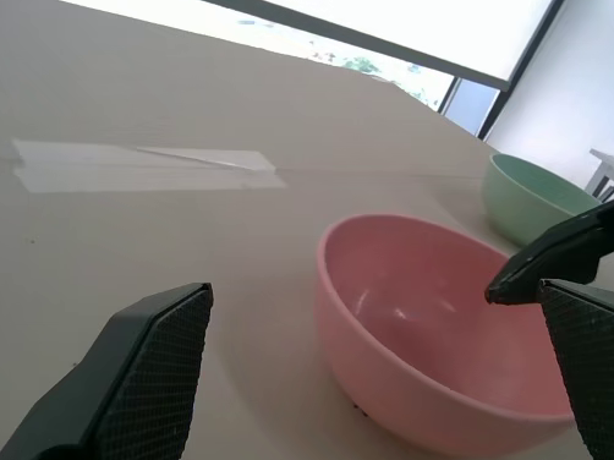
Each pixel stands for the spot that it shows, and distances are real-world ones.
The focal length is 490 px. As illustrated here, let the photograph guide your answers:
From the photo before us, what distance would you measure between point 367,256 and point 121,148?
0.20 meters

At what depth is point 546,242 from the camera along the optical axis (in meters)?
0.22

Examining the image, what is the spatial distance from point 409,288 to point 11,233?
0.21 metres

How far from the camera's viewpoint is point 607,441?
7.4cm

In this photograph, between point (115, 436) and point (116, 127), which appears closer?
point (115, 436)

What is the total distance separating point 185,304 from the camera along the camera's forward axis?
0.09 meters

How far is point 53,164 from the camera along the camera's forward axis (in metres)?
0.31

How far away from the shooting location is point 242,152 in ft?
1.37

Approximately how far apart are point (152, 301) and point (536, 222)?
1.340 feet

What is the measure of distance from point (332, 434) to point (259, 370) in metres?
0.04

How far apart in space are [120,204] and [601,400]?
0.27 meters

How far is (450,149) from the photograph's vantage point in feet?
2.23

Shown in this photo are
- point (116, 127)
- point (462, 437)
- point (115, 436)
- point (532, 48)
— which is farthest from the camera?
point (532, 48)

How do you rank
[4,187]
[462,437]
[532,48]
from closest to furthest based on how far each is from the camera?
[462,437] → [4,187] → [532,48]

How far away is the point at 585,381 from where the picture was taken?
0.08 meters

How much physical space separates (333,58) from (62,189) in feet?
3.03

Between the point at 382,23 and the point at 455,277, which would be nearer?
the point at 455,277

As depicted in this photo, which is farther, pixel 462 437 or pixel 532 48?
pixel 532 48

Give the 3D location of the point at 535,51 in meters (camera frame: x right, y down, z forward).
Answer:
(0.722, -0.565, 1.511)

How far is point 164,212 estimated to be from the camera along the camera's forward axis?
30.0cm

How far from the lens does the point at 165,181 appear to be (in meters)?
0.33

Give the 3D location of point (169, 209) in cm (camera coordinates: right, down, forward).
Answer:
(-8.5, -1.2, 30.5)

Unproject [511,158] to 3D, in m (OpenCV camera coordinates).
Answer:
(0.224, -0.078, 0.520)
